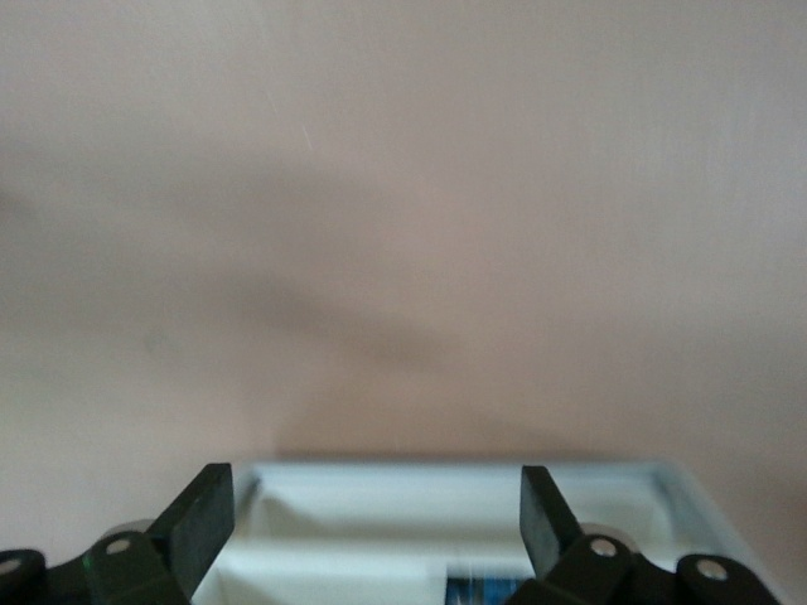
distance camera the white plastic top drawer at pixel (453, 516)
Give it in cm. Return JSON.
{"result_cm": 30.6}

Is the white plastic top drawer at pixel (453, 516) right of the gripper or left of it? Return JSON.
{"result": "right"}

